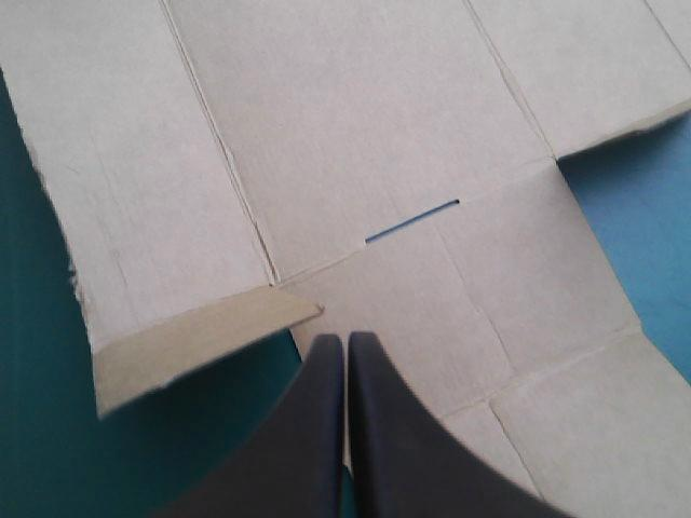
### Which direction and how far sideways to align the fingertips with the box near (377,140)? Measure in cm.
2.2 to the right

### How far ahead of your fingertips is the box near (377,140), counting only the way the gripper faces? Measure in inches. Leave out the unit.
8.5

